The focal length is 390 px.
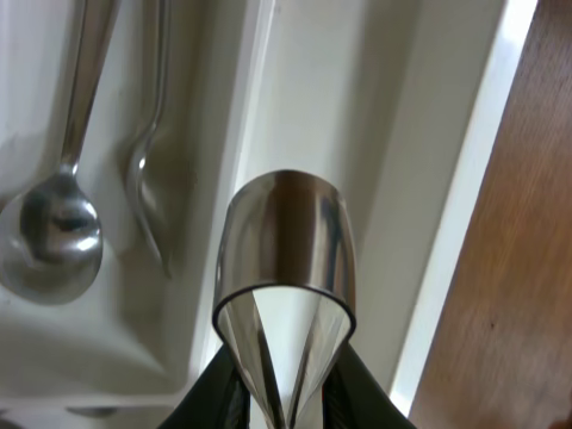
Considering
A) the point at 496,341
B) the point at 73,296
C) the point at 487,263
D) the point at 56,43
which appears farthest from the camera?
the point at 496,341

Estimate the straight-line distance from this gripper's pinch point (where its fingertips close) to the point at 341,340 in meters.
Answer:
0.03

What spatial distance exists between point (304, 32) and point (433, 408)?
0.26 meters

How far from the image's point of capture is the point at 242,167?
18.6 centimetres

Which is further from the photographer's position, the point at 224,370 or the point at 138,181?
the point at 138,181

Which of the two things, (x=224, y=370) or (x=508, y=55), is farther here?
(x=508, y=55)

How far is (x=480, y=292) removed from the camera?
10.20 inches

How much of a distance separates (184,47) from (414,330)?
16.8 cm

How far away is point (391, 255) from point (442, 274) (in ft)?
0.09

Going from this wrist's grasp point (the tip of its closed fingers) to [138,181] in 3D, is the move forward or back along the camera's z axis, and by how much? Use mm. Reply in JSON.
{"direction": "forward", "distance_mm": 82}

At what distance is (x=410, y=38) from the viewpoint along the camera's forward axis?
7.64 inches

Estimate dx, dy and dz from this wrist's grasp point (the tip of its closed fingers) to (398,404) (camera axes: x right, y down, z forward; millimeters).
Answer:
(58, 63, 101)

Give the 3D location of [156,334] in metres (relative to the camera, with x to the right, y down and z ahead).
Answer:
(-0.063, 0.058, 0.189)

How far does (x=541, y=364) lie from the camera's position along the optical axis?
296 mm

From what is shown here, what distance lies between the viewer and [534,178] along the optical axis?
244mm

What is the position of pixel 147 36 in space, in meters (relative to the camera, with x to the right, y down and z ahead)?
(-0.058, -0.075, 0.162)

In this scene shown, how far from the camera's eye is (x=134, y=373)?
6.60 inches

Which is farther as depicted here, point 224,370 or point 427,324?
point 427,324

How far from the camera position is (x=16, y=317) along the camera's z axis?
0.18 m

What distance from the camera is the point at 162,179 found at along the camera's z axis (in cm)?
17.9

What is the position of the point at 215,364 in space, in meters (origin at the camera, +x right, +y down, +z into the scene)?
(-0.014, 0.029, 0.075)

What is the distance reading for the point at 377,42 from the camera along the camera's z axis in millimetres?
191

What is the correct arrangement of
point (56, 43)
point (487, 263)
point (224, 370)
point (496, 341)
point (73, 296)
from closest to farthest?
point (224, 370), point (56, 43), point (73, 296), point (487, 263), point (496, 341)

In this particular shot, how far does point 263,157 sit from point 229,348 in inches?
4.87

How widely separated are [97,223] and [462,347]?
24.6 centimetres

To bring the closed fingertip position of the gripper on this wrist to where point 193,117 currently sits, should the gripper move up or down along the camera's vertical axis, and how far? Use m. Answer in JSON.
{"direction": "up", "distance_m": 0.078}

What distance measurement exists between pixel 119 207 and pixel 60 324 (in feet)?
0.21
